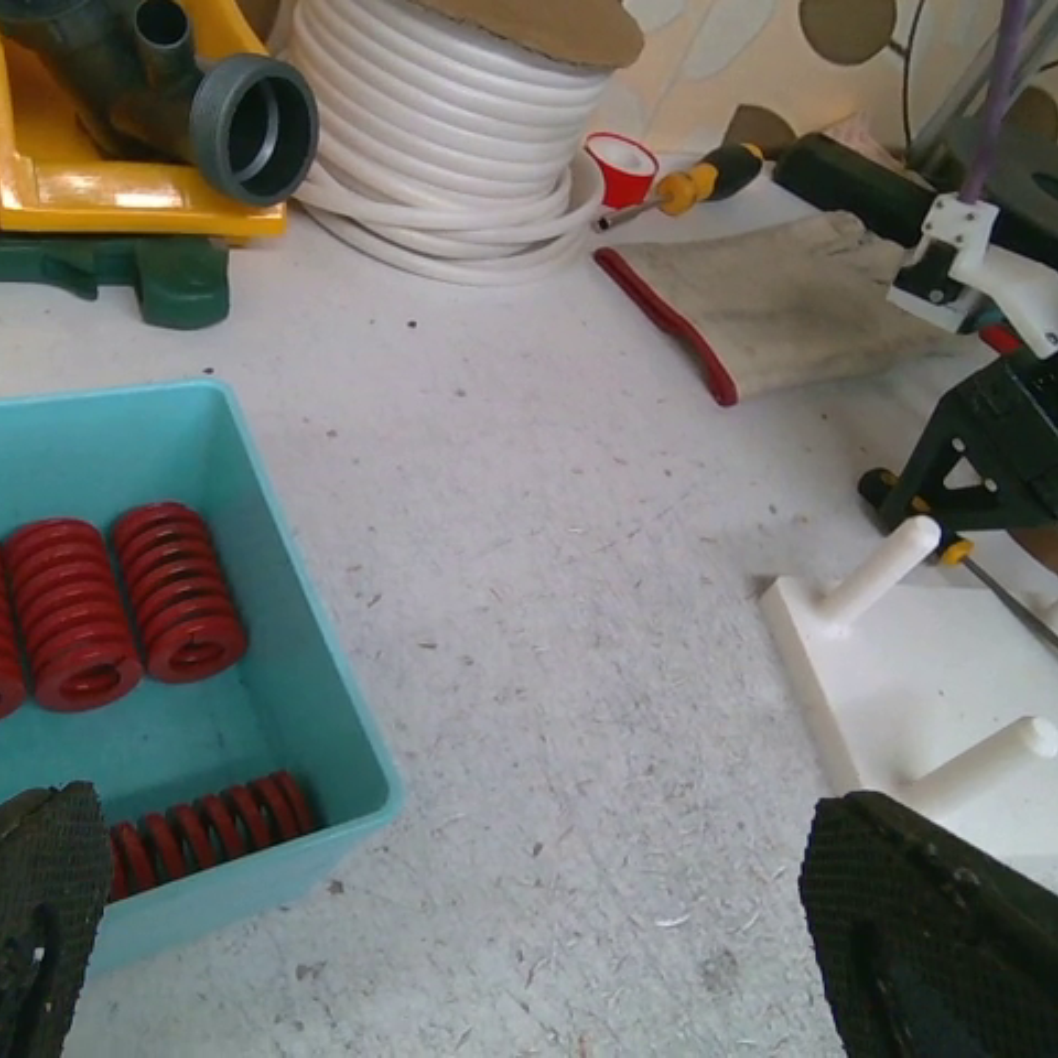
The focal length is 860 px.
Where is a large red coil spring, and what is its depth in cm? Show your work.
Location: (177, 594)
Opposite edges: (155, 503), (204, 677)
Apparent span = √((204 - 155)² + (677 - 503)²) = 181 px
Actual span ≈ 5.7 cm
Depth = focal length × actual span / apparent span = 860 × 5.7 / 181 = 27.1 cm
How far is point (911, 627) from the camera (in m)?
0.371
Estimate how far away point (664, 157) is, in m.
0.630
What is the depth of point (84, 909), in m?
0.091
